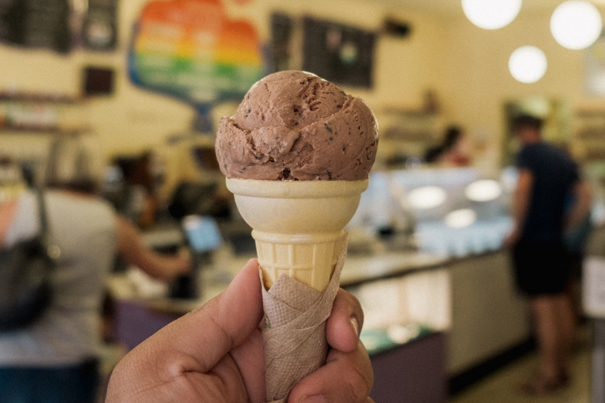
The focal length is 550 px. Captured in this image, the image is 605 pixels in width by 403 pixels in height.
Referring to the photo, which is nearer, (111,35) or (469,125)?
(111,35)

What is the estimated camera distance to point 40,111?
17.4 feet

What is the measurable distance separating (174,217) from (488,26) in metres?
3.31

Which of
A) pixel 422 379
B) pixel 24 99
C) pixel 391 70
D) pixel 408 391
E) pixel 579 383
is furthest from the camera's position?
pixel 391 70

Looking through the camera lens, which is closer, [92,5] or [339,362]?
[339,362]

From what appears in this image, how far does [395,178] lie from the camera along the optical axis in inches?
179

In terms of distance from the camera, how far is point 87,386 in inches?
79.2

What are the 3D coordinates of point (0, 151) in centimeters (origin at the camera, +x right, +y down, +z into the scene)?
(-282, -46, 515)

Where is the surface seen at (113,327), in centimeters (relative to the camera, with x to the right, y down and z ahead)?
(-111, 74, 323)

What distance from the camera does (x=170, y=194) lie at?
603 cm

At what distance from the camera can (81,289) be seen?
7.13 ft

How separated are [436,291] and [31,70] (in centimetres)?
427

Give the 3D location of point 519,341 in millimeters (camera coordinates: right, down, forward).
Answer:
(1995, 1282, 5039)

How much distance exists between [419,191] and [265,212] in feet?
13.3

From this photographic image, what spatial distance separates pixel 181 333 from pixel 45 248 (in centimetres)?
143

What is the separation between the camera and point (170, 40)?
20.4ft

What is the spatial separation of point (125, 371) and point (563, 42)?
508cm

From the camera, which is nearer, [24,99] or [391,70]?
[24,99]

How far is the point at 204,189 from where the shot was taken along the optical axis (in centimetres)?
539

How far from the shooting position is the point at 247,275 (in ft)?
2.65

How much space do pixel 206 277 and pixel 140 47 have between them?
405 cm

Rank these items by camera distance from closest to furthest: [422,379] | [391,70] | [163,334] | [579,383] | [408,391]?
[163,334] → [408,391] → [422,379] → [579,383] → [391,70]

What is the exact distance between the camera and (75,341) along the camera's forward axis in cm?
208
